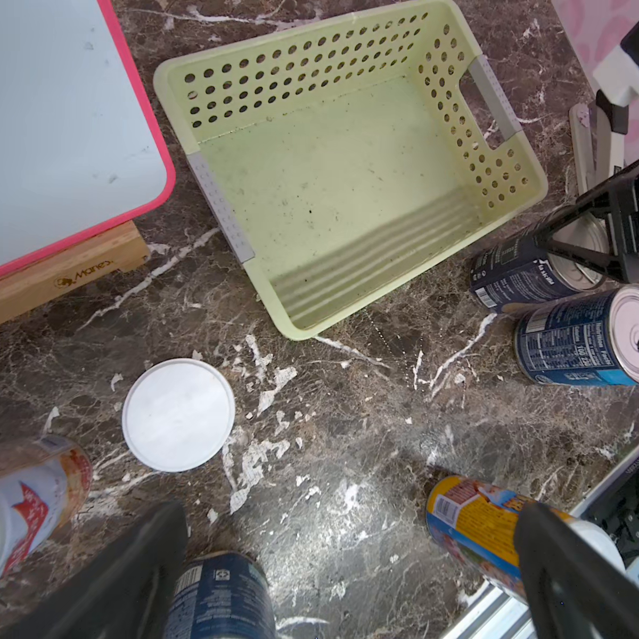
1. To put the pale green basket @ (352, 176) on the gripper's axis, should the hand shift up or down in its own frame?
Up
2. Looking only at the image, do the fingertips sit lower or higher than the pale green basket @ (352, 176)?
Lower
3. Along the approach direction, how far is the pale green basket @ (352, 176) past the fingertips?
337 mm
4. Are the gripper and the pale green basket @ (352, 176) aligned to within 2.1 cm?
No
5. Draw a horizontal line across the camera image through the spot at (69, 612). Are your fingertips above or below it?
Above
